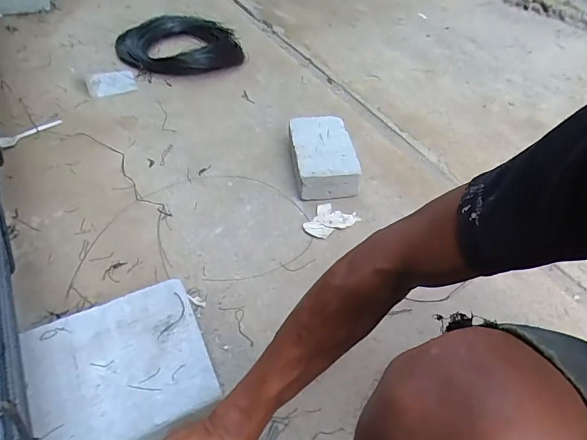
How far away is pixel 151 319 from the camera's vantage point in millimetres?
568

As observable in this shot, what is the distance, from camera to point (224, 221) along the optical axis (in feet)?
2.603

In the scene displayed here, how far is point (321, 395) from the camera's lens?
56.2cm

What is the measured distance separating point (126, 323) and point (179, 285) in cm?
8.3

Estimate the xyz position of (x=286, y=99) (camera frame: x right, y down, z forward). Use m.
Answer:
(-0.017, -0.330, 1.104)

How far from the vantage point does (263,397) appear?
400mm

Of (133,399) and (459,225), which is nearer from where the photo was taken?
(459,225)

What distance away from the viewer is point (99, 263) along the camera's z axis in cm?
71.9

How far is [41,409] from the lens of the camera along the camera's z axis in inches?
19.33

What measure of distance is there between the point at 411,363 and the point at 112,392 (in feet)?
1.393

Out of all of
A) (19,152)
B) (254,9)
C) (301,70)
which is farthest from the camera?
(254,9)

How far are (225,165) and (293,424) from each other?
538mm

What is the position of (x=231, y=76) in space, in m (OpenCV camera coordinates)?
(-0.171, -0.400, 1.136)

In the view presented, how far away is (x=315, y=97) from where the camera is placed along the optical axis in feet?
3.587

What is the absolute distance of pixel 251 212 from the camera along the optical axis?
2.630ft

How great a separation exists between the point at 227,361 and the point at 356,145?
56.0 cm

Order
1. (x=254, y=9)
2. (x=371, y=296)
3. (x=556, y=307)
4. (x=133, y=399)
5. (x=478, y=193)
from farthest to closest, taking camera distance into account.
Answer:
(x=254, y=9), (x=556, y=307), (x=133, y=399), (x=371, y=296), (x=478, y=193)

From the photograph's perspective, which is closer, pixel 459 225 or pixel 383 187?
pixel 459 225

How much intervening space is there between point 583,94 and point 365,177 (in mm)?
777

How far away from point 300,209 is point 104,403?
0.461 meters

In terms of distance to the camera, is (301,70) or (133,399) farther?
(301,70)

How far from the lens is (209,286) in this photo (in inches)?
27.11

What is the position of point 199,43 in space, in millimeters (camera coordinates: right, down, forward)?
(-288, -548, 1272)
